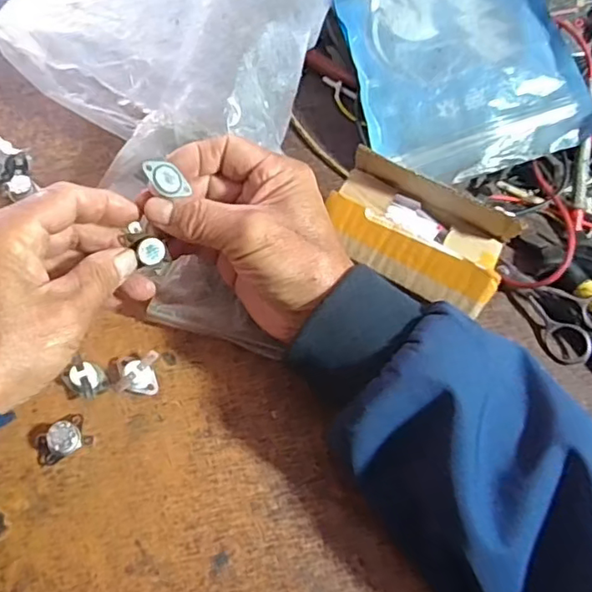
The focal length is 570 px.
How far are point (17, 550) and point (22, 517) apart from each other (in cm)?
1.6

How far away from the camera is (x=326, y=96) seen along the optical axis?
48.3 centimetres

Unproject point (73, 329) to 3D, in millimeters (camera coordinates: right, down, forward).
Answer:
(-108, 16, 271)

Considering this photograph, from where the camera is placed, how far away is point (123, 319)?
372mm

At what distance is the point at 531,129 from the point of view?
421 mm

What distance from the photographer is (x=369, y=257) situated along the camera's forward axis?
352 mm

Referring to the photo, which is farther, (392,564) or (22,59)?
(22,59)

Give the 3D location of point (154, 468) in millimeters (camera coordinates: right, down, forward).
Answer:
(-83, 99, 333)

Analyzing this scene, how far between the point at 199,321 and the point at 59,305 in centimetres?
10.8

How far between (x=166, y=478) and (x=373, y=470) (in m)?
0.117

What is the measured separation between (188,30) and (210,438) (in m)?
0.259

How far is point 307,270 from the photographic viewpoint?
0.298m

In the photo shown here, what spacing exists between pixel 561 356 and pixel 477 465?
0.151 m

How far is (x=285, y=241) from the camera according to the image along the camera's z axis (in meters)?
0.301

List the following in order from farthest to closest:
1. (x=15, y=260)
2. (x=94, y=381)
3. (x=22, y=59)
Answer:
(x=22, y=59)
(x=94, y=381)
(x=15, y=260)

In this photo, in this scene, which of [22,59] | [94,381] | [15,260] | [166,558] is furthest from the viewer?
[22,59]

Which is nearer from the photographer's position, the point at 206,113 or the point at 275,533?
the point at 275,533

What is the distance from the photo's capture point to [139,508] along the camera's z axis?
323mm

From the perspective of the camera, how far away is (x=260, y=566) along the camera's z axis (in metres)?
0.317

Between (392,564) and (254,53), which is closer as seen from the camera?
(392,564)

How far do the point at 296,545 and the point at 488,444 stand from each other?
0.390 feet

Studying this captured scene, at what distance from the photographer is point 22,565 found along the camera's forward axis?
0.304 metres

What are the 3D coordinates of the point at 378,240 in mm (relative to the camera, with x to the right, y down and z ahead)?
(49, -34, 348)
